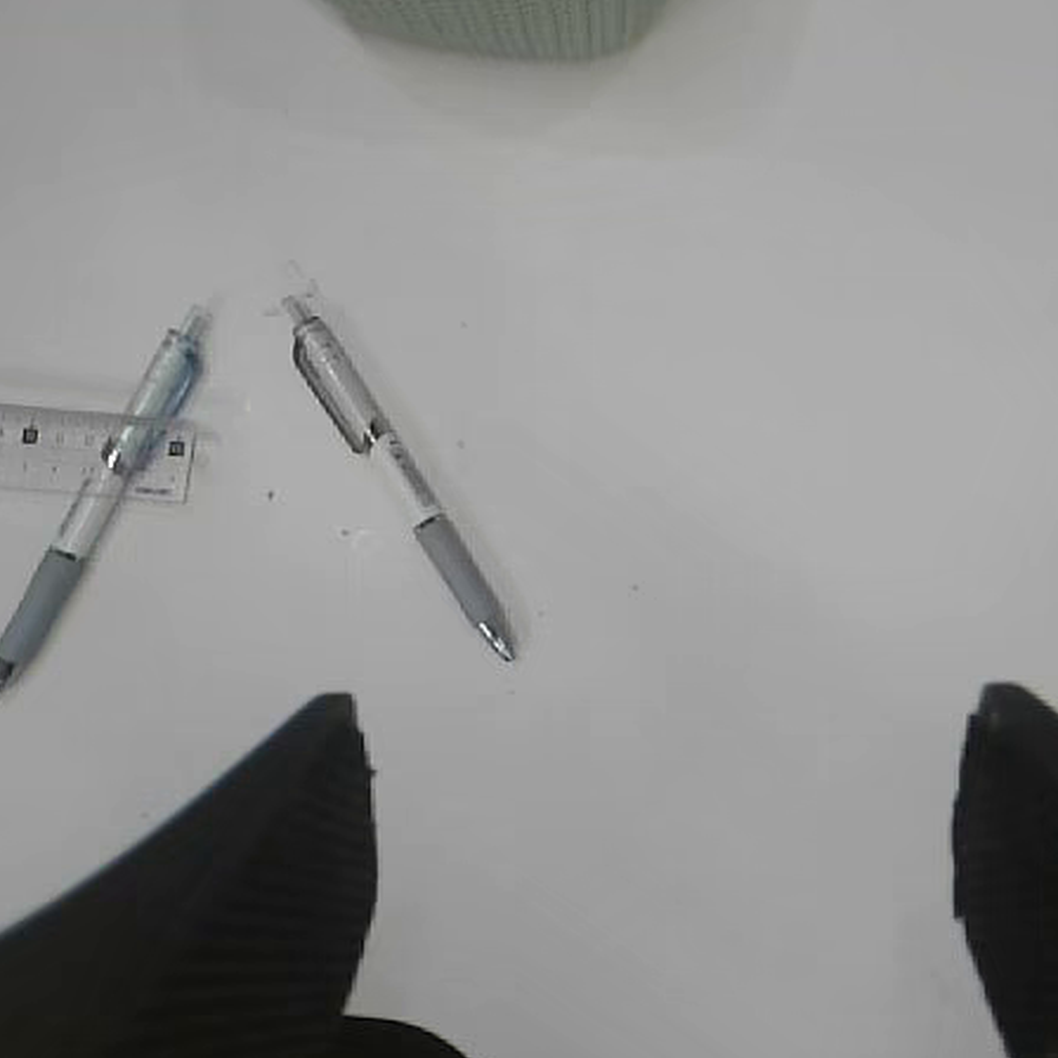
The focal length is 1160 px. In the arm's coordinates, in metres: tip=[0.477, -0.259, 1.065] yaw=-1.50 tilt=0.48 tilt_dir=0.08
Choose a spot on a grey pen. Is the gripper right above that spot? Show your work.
Grey pen: pixel (322, 360)
Going straight down, the gripper lands at: (650, 599)
Gap right in the picture ≈ -0.113 m
Gap up in the picture ≈ 0.084 m
Picture right, in the arm's axes = (cos(yaw), sin(yaw)) = (cos(-1.50), sin(-1.50)) = (0.071, -0.997)
Picture up, in the arm's axes = (-sin(yaw), cos(yaw)) = (0.997, 0.071)
Move = gap right · picture right + gap up · picture up = -0.113 · (0.071, -0.997) + 0.084 · (0.997, 0.071) = (0.076, 0.119) m
New position = tip + move = (0.477, -0.259) + (0.076, 0.119) = (0.553, -0.140) m
Length of the move = √(0.076² + 0.119²) = 0.141 m
Lined up (within 0.02 m)? 0.141 ≥ 0.02, so no
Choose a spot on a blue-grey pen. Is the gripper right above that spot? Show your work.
Blue-grey pen: pixel (164, 388)
Going straight down, the gripper lands at: (650, 599)
Gap right in the picture ≈ -0.168 m
Gap up in the picture ≈ 0.075 m
Picture right, in the arm's axes = (cos(yaw), sin(yaw)) = (cos(-1.50), sin(-1.50)) = (0.071, -0.997)
Picture up, in the arm's axes = (-sin(yaw), cos(yaw)) = (0.997, 0.071)
Move = gap right · picture right + gap up · picture up = -0.168 · (0.071, -0.997) + 0.075 · (0.997, 0.071) = (0.063, 0.173) m
New position = tip + move = (0.477, -0.259) + (0.063, 0.173) = (0.540, -0.086) m
Length of the move = √(0.063² + 0.173²) = 0.184 m
Lined up (within 0.02 m)? 0.184 ≥ 0.02, so no
